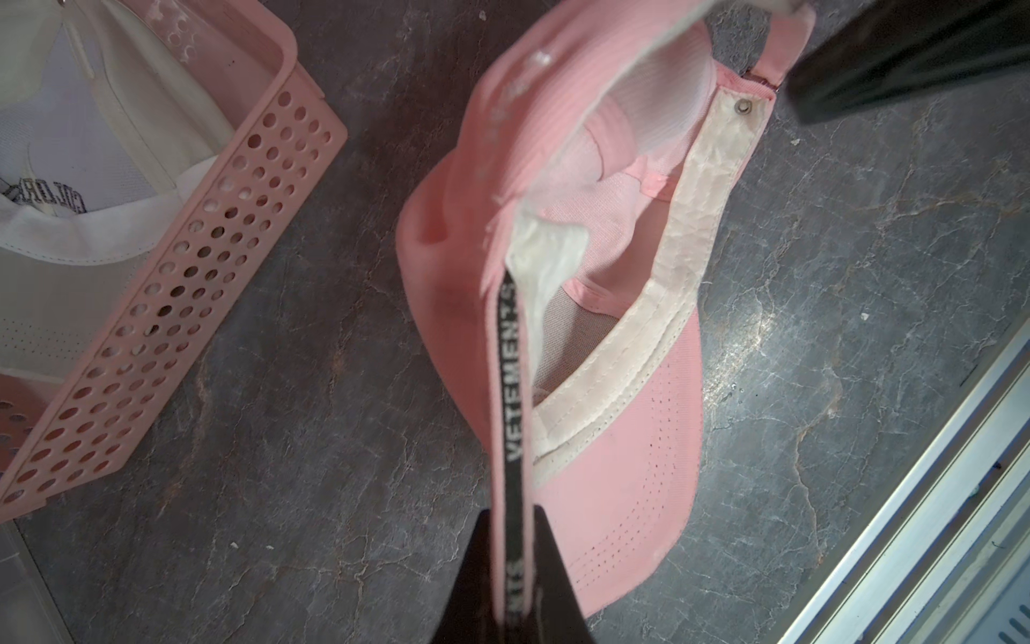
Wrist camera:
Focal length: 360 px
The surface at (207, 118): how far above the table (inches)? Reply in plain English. It's 1.5 inches up.
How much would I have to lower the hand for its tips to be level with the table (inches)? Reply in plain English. I'd estimate 6.9 inches.
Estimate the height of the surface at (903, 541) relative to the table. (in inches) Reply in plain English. It's 0.0 inches up.
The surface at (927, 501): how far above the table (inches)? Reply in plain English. It's 0.0 inches up.
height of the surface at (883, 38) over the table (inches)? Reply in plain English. It's 8.2 inches up.
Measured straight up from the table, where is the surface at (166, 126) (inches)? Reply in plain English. It's 2.4 inches up.
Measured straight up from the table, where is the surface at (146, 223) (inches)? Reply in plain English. It's 2.1 inches up.
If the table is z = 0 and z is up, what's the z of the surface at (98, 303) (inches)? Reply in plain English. It's 2.0 inches up.
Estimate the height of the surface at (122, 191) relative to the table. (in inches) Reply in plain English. It's 2.4 inches up.
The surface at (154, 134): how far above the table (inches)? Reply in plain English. Its height is 2.6 inches.
